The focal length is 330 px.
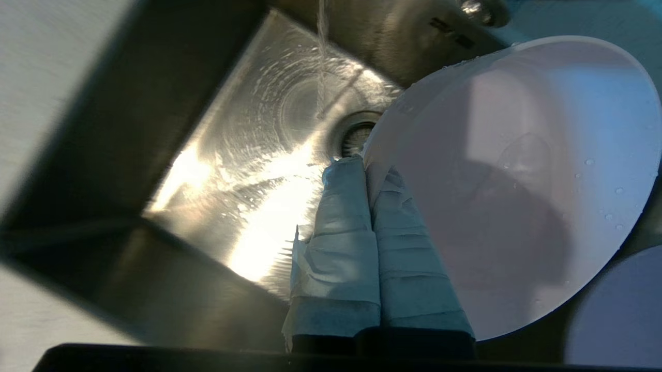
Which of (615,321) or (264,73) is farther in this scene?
(264,73)

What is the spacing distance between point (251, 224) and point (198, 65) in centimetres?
23.1

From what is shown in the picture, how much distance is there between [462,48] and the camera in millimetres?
354

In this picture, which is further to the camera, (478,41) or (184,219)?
(184,219)

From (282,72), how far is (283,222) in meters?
0.229

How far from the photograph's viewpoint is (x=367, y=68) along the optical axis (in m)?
0.508

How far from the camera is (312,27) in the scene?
0.491 meters

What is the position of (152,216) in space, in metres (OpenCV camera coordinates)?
(-0.262, 0.045, 0.487)

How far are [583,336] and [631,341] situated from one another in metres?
0.050

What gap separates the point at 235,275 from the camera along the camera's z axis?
495mm

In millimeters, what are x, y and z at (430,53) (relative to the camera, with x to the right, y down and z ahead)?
(116, -157, 391)

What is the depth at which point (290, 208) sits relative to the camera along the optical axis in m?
0.507

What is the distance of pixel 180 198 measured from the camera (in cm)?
49.4

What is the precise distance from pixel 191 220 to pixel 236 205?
0.227 ft

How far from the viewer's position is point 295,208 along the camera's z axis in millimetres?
507

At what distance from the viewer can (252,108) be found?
1.651 feet

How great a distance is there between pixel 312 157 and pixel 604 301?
1.242 ft

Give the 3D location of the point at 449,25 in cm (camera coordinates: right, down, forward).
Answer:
(11.9, -16.2, 33.2)

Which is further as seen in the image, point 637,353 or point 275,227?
point 275,227

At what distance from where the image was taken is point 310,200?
510 millimetres

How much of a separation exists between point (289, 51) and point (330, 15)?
95mm
